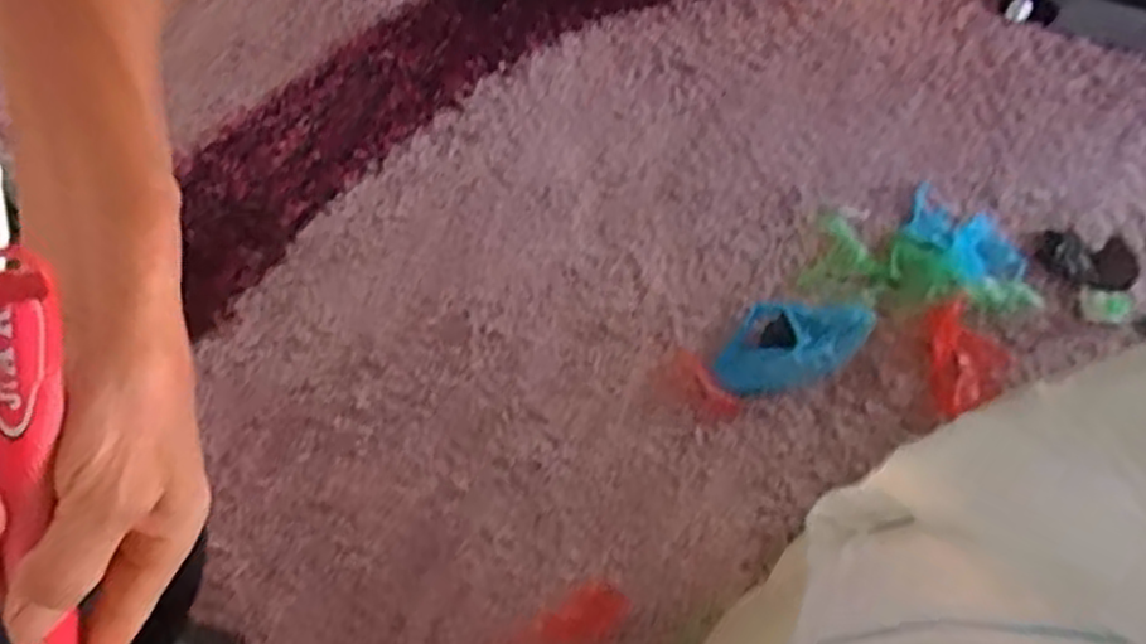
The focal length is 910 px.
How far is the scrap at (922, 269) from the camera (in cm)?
142.4
